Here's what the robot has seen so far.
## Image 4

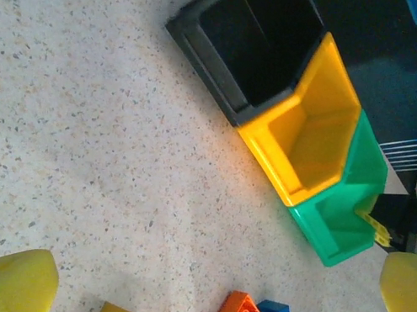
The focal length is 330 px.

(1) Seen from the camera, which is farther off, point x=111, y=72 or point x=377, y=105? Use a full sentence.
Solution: Comparing point x=377, y=105 and point x=111, y=72, the more distant object is point x=377, y=105.
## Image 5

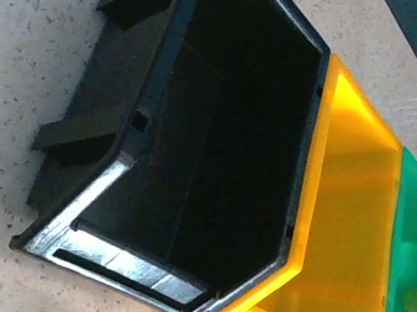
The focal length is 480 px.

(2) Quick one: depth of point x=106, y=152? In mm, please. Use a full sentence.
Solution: The depth of point x=106, y=152 is 194 mm.
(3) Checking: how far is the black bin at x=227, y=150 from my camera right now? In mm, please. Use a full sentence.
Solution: The black bin at x=227, y=150 is at a depth of 313 mm.
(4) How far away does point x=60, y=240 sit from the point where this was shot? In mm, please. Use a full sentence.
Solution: From the lens, point x=60, y=240 is about 186 mm away.
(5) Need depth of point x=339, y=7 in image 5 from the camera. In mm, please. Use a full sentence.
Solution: From where the picture was taken, point x=339, y=7 in image 5 is about 500 mm away.
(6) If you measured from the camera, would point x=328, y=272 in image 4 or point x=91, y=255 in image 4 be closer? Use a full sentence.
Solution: Of point x=328, y=272 in image 4 and point x=91, y=255 in image 4, the camera is closer to point x=91, y=255 in image 4.
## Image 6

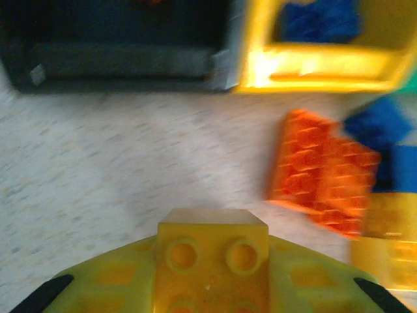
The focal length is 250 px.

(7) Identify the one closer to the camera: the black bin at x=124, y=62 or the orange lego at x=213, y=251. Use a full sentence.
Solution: For the black bin at x=124, y=62 versus the orange lego at x=213, y=251, closer to the camera is the orange lego.
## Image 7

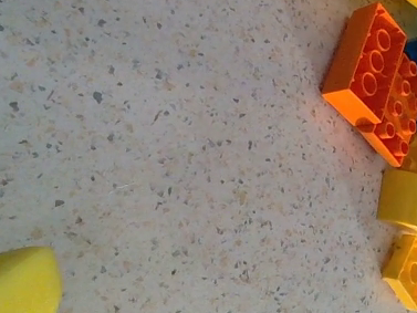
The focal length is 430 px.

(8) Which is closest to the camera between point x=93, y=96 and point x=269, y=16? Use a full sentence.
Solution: Measured from the camera, the closer of point x=93, y=96 and point x=269, y=16 is point x=93, y=96.
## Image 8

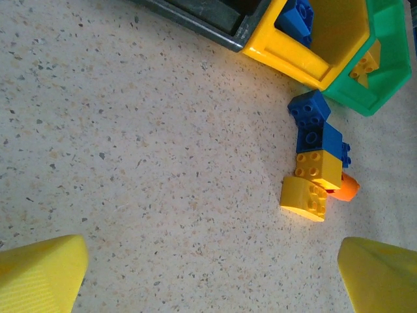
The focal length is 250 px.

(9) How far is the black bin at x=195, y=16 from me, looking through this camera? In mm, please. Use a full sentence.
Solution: The black bin at x=195, y=16 has a depth from the camera of 179 mm.
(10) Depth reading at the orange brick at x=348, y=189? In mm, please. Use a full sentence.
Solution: The z-distance from the camera to the orange brick at x=348, y=189 is 284 mm.
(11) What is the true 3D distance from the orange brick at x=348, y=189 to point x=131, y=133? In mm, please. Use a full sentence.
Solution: The segment joining the orange brick at x=348, y=189 and point x=131, y=133 has a length of 244 mm.
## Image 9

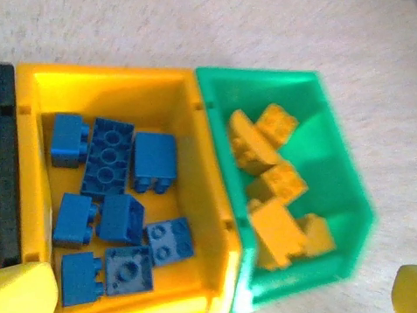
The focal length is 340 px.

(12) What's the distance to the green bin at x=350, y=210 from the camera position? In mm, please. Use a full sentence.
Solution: The camera sees the green bin at x=350, y=210 at a depth of 274 mm.
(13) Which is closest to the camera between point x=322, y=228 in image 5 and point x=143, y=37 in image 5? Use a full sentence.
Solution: For point x=322, y=228 in image 5 versus point x=143, y=37 in image 5, closer to the camera is point x=143, y=37 in image 5.
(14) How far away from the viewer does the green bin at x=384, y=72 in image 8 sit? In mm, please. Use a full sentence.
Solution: The distance between the camera and the green bin at x=384, y=72 in image 8 comes out to 330 mm.
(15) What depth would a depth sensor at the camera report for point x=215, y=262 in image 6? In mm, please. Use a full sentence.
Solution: Point x=215, y=262 in image 6 is at a depth of 69 mm.
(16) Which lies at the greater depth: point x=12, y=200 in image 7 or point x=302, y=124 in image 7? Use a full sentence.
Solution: Looking at point x=12, y=200 in image 7 and point x=302, y=124 in image 7, the one further back is point x=302, y=124 in image 7.
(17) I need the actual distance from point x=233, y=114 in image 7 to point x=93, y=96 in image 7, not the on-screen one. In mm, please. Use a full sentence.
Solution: The straight-line distance between point x=233, y=114 in image 7 and point x=93, y=96 in image 7 is 64 mm.
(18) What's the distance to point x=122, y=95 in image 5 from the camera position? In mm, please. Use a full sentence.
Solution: The z-distance from the camera to point x=122, y=95 in image 5 is 211 mm.
